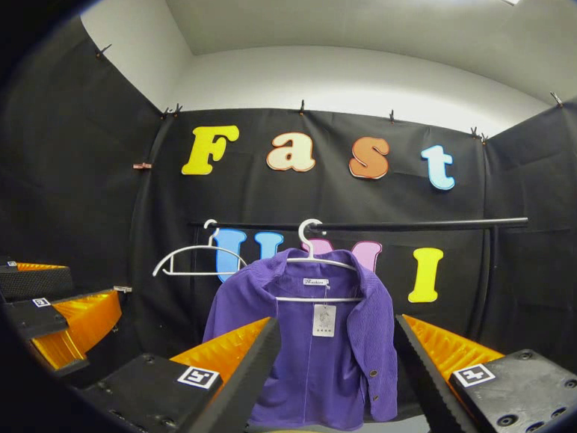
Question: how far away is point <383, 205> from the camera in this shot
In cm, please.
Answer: 101 cm

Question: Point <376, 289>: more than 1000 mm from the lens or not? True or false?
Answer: False

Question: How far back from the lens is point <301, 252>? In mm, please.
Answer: 501 mm

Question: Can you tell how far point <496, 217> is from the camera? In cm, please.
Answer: 89 cm

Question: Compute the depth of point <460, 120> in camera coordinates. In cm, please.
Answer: 126 cm

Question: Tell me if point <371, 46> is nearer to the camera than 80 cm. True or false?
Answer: False

